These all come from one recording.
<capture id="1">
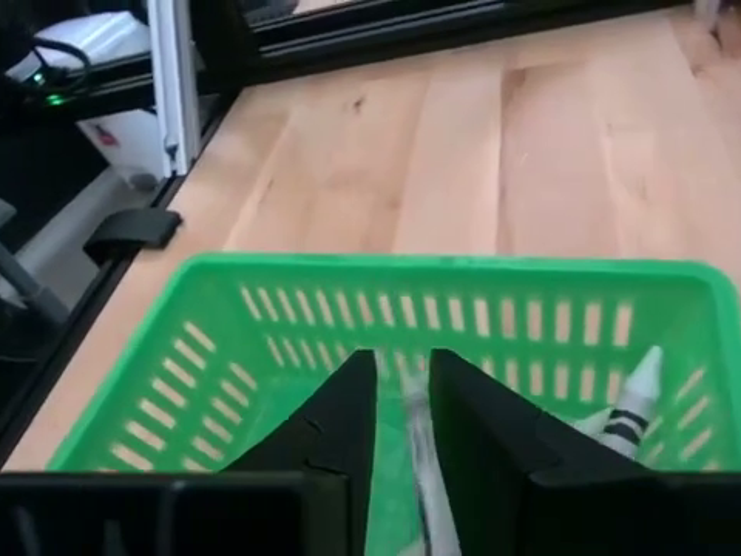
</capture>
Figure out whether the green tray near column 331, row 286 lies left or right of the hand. Left.
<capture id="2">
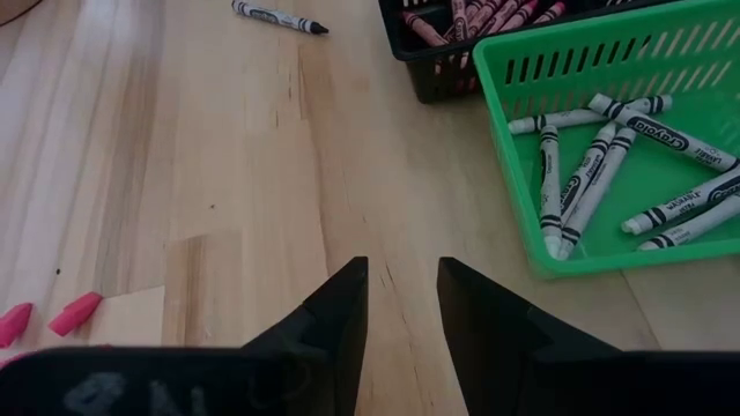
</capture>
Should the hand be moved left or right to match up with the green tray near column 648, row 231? Right.
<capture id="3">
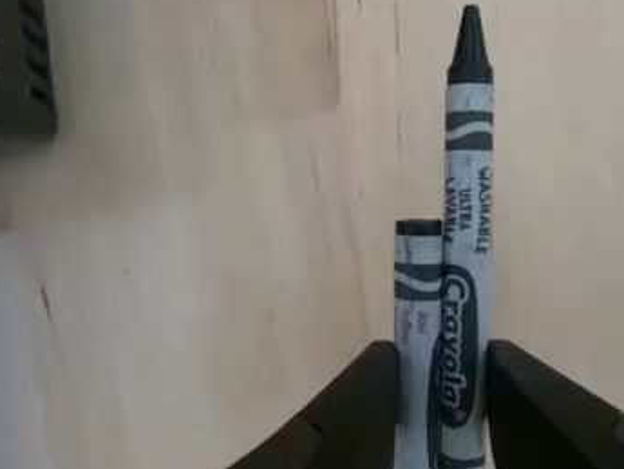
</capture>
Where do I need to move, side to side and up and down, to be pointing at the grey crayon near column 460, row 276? 0.1 centimeters to the right; 1.9 centimeters up.
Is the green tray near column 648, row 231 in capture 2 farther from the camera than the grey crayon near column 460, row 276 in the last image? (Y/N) Y.
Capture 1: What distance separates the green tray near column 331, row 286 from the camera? About 15.3 centimeters.
